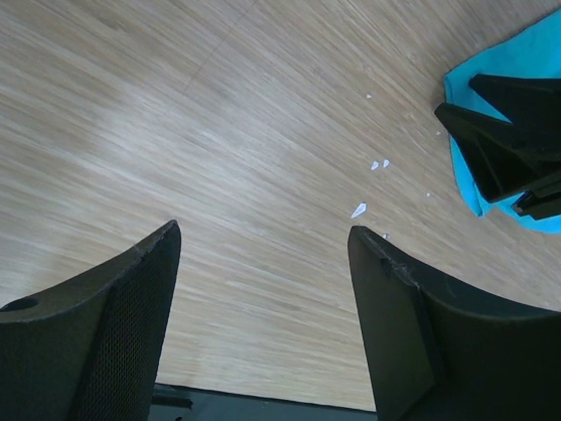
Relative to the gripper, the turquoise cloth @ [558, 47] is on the right.
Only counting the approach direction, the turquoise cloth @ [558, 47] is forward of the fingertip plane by 21cm.
